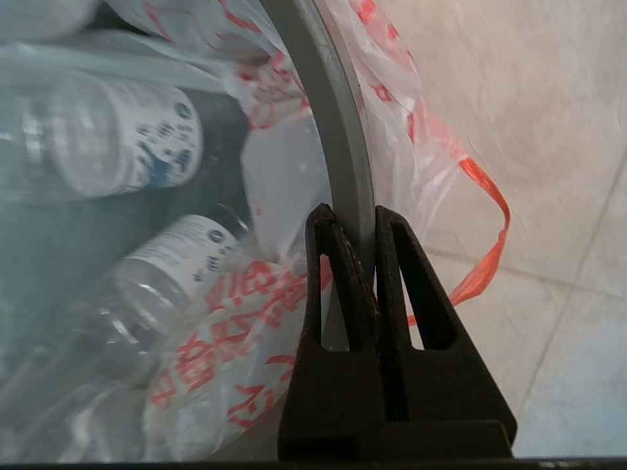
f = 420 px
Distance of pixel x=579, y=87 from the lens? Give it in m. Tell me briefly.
0.368 meters.
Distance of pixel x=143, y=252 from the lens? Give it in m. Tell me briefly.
0.240 meters.
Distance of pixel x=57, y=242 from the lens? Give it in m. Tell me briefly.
0.229 meters.
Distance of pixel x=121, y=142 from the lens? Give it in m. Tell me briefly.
0.215 meters.
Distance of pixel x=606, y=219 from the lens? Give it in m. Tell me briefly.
0.395 meters.
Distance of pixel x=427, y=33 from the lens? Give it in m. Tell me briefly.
0.365 meters.
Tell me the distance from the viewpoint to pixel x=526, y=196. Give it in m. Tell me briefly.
Around 0.394 meters.
